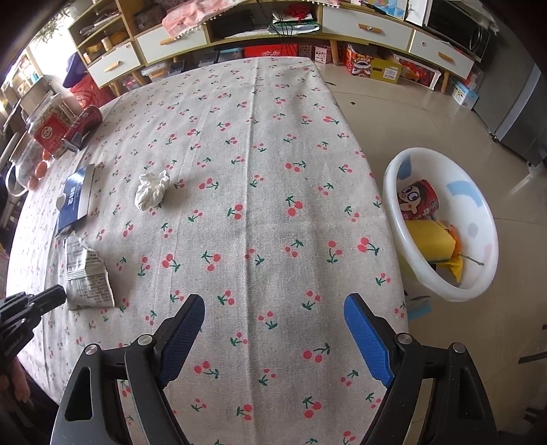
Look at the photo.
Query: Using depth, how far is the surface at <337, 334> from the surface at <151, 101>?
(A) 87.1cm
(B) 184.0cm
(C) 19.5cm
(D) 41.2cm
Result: D
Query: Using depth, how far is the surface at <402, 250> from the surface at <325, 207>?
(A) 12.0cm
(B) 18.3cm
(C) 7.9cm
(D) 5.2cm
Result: C
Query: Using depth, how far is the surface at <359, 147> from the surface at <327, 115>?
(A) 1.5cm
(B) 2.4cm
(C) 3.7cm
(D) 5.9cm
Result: D
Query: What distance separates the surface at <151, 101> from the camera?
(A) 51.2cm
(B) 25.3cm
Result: B
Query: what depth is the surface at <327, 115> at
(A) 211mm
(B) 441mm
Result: A
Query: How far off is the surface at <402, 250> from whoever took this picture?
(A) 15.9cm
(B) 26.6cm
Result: A
